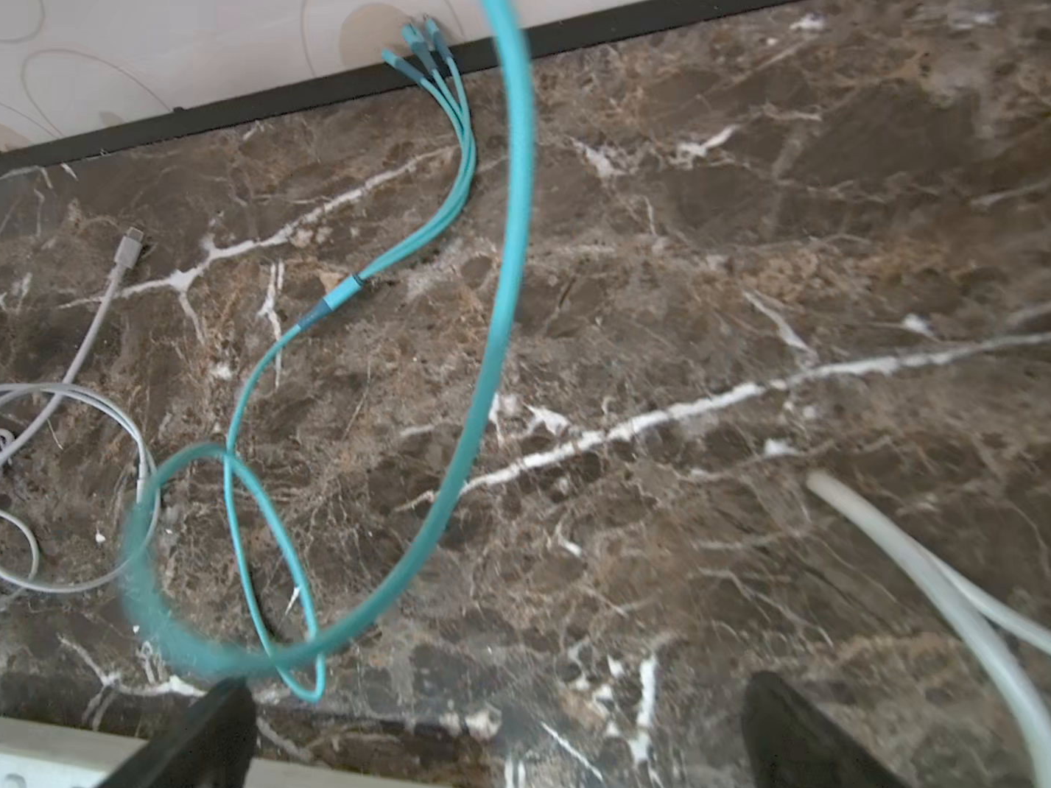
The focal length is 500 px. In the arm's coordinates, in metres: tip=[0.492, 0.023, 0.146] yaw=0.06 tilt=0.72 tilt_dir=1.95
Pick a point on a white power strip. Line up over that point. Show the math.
White power strip: pixel (1, 772)
Going straight down, the gripper lands at: (572, 606)
Gap right in the picture ≈ -0.281 m
Gap up in the picture ≈ -0.077 m
Picture right, in the arm's axes = (cos(yaw), sin(yaw)) = (cos(0.06), sin(0.06)) = (0.998, 0.060)
Picture up, in the arm's axes = (-sin(yaw), cos(yaw)) = (-0.060, 0.998)
Move = gap right × picture right + gap up × picture up = -0.281 × (0.998, 0.060) + (-0.077) × (-0.060, 0.998) = (-0.276, -0.094) m
Target = tip + move = (0.492, 0.023) + (-0.276, -0.094) = (0.216, -0.071) m
Distance to move = √((-0.276)² + (-0.094)²) = 0.292 m
Lined up already (within 0.02 m)? 0.292 ≥ 0.02, so no
